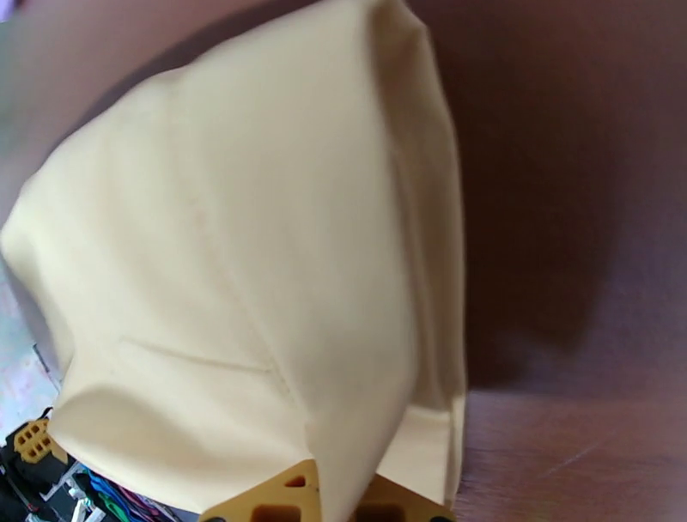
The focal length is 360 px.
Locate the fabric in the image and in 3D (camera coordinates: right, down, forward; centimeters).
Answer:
[240, 257], at (-2.6, -0.7, 9.8)

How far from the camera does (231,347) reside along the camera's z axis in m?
0.119

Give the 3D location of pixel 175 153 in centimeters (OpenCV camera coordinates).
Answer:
(-4.6, -3.8, 9.1)

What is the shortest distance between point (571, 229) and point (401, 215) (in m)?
0.038

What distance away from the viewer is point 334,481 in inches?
2.97

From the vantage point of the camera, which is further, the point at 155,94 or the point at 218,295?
the point at 218,295

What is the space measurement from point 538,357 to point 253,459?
130 mm

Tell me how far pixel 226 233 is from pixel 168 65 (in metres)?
0.060

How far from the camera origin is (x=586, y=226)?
6.2 centimetres

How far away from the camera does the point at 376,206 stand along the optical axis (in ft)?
0.244

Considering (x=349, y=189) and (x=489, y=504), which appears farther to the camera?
(x=489, y=504)

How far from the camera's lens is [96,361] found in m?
0.202

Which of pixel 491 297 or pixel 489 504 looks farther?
pixel 489 504

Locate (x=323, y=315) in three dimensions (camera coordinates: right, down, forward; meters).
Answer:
(-0.003, 0.008, 0.095)

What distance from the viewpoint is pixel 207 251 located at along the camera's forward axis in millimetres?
103

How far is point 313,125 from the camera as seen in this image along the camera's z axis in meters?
0.072

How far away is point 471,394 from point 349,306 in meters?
0.046

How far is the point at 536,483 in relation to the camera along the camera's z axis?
104 millimetres
